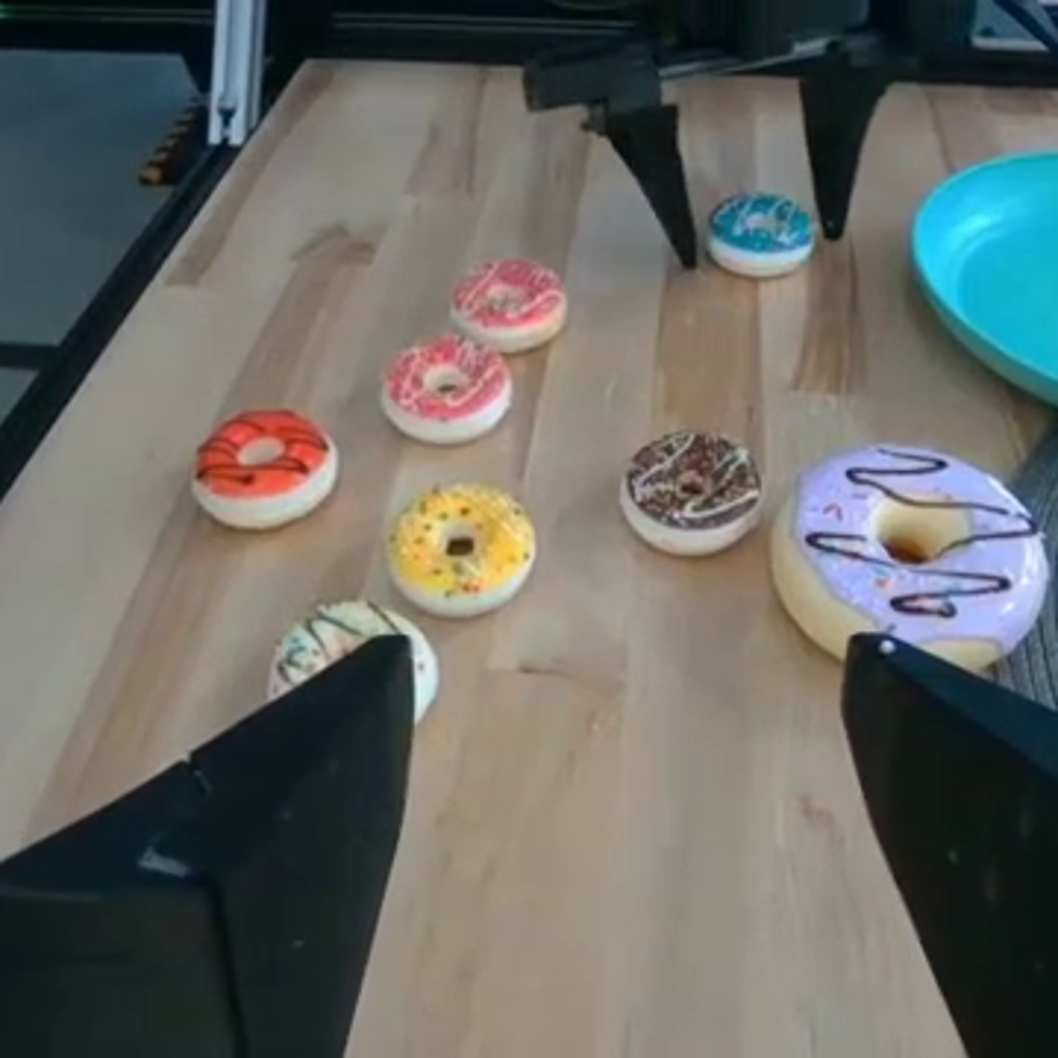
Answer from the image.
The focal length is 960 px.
### If a divider were set up midway between the lilac donut at pixel column 906, row 542 and the yellow donut at pixel column 462, row 542, which compartment would the yellow donut at pixel column 462, row 542 end up in, from the camera's view: right or left?
left

### Suppose the yellow donut at pixel column 462, row 542 and the lilac donut at pixel column 906, row 542 switched positions. On which side of the yellow donut at pixel column 462, row 542 would the lilac donut at pixel column 906, row 542 then be, right or left?
left

### Would turning the camera to the right make the teal plate at pixel column 1050, row 230 drift toward the edge of the frame?
no

